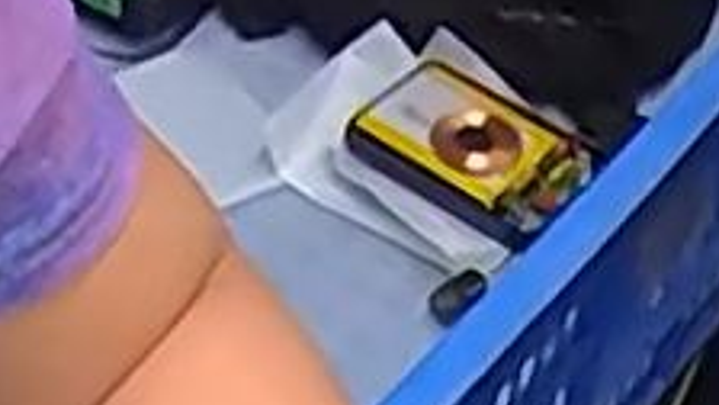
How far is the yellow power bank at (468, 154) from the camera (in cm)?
82.5
